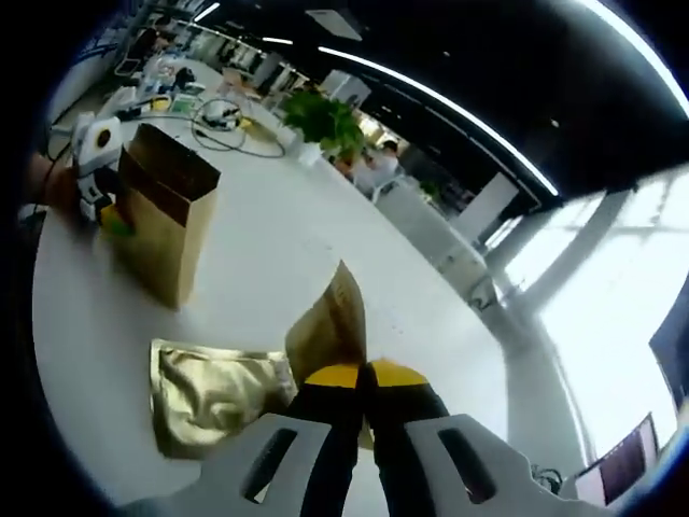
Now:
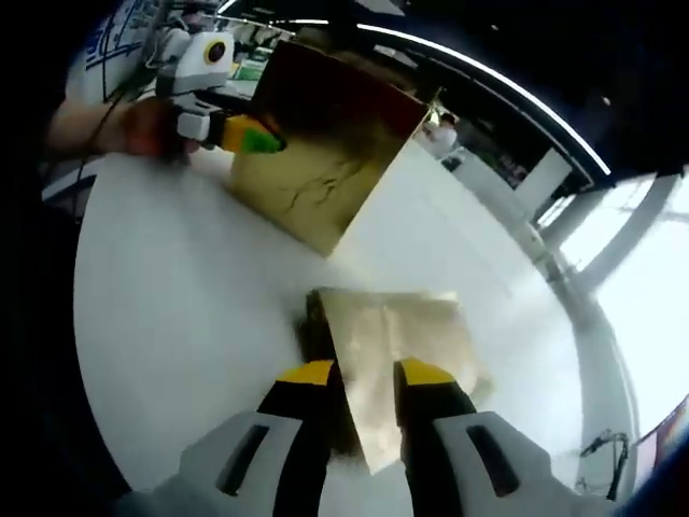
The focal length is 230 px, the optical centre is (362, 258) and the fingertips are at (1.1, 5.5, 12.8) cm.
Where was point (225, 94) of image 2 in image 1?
[115, 170]
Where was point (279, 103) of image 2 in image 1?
[130, 197]
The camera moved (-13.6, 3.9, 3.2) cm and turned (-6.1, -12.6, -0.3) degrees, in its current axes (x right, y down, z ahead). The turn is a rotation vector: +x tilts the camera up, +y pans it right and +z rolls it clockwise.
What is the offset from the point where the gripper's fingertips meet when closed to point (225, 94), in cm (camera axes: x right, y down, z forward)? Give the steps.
Match in image 1: (115, 170)
Lens distortion: too large to triangulate
Depth ≈ 15.4 cm
Right of the camera ≈ -13.8 cm
Down from the camera ≈ -16.6 cm
From the fingertips = (right, down, depth) - fingertips = (-13.8, -16.6, 15.4) - (1.1, 5.5, 12.8) = (-14.9, -22.1, 2.6) cm
If I closed now, would that point be between the fingertips? no
